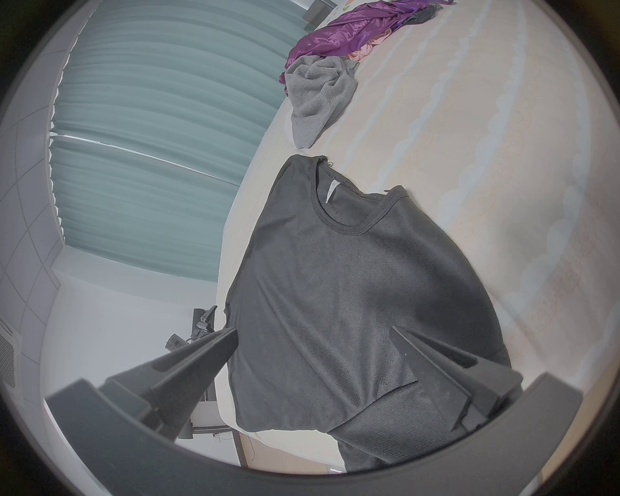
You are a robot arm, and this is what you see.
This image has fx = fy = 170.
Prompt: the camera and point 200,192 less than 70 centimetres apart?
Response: no

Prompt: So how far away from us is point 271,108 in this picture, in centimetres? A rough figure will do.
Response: approximately 110 centimetres

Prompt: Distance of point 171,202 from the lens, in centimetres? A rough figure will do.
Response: approximately 140 centimetres

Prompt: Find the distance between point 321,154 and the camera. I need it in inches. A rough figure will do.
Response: approximately 11 inches

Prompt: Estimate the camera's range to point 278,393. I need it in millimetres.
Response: approximately 208 millimetres

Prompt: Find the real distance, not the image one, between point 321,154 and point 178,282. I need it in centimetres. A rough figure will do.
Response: approximately 273 centimetres

